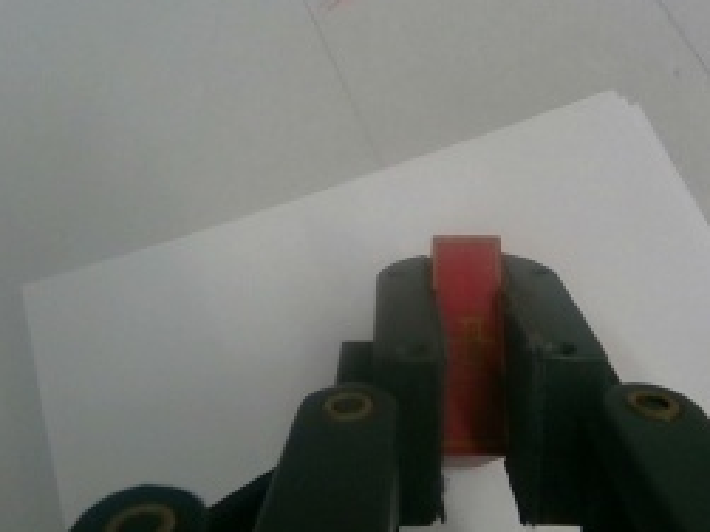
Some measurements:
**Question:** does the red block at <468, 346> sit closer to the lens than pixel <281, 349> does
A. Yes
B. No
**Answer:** A.

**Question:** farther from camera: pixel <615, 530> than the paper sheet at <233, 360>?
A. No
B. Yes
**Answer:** A.

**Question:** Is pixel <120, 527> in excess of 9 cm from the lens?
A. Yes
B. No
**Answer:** B.

